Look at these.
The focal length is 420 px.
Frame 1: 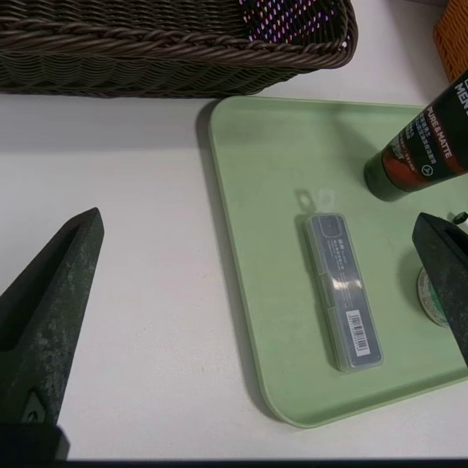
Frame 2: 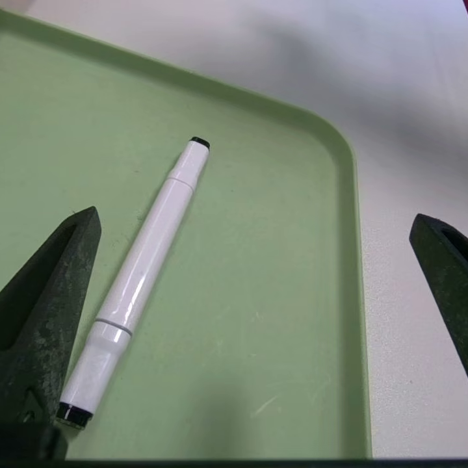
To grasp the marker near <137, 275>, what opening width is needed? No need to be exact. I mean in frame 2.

Around 16 mm across.

